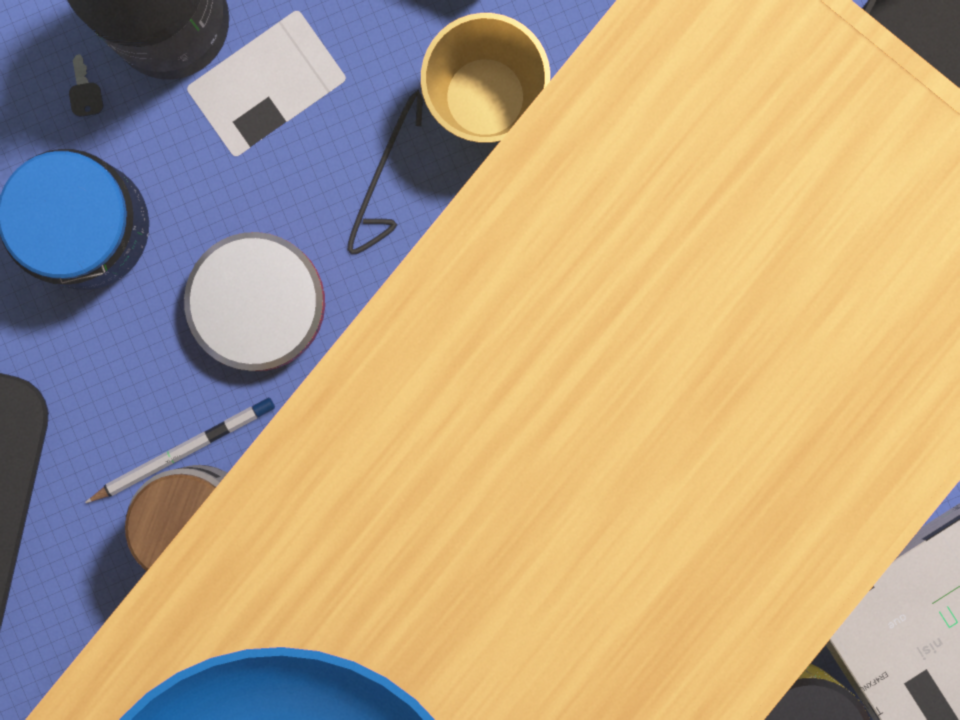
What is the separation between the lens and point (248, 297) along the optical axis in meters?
1.562

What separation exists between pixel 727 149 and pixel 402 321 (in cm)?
13.2

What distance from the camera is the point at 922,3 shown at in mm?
1596

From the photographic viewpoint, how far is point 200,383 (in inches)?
62.85

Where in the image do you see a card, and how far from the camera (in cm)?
[266, 83], 159.8 cm

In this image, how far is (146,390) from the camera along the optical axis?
1.596 m

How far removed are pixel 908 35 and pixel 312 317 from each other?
16.20 inches

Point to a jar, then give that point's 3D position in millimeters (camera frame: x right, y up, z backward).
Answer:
(73, 220), at (-239, 82, -1498)

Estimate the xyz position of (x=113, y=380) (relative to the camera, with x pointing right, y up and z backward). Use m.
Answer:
(-0.229, -0.013, -1.596)

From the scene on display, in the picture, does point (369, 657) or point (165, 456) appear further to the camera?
point (165, 456)

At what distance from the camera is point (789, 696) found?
1484 mm

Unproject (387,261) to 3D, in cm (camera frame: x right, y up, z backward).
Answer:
(-5.8, 6.2, -159.7)

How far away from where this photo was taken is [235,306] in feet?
5.125

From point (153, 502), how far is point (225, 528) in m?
0.573

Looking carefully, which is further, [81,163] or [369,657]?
[81,163]

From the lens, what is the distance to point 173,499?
1480mm

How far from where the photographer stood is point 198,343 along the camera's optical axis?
5.137 ft

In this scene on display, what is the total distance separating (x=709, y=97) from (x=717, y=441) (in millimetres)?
124
